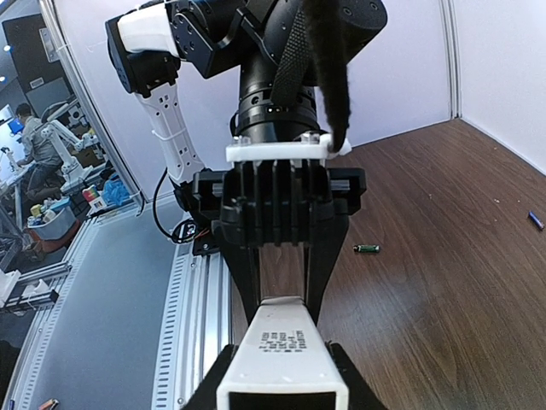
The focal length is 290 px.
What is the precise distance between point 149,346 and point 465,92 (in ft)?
3.28

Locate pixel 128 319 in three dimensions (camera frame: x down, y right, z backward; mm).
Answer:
(225, -287, -478)

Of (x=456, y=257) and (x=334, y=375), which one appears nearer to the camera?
(x=334, y=375)

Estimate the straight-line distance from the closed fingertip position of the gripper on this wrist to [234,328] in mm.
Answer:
359

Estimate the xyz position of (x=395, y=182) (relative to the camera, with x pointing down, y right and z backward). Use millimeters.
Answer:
(-44, 252, -583)

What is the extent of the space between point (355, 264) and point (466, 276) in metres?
0.18

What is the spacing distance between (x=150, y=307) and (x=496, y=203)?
688 millimetres

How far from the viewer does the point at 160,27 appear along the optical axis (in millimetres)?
238

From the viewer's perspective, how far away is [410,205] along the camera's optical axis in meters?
0.52

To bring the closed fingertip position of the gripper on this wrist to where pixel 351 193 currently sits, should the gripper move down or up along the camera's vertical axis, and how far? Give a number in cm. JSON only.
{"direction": "up", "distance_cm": 6.0}

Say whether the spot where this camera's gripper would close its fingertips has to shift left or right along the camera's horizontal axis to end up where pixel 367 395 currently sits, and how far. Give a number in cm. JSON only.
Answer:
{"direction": "right", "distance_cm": 2.1}

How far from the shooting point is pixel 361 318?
0.37 m

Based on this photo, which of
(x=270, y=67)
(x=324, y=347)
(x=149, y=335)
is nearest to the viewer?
(x=324, y=347)

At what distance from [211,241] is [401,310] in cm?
39.0

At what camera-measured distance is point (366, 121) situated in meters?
0.75

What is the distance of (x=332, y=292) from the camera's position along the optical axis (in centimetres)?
42.2

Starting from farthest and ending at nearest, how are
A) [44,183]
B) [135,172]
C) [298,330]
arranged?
[44,183] → [135,172] → [298,330]

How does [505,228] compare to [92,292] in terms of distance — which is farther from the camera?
[92,292]

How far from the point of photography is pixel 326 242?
0.16 m

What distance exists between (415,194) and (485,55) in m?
0.44

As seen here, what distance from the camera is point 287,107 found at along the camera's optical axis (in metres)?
0.17

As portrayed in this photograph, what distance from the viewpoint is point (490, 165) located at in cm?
52.8

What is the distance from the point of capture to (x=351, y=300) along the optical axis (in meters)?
0.40

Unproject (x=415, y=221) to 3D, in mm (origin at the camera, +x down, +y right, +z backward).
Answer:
(33, 247, -480)

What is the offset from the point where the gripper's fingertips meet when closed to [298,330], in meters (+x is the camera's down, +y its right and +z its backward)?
(-0.004, 0.007, -0.015)

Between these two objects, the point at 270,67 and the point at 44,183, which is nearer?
the point at 270,67

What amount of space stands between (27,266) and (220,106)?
2.01m
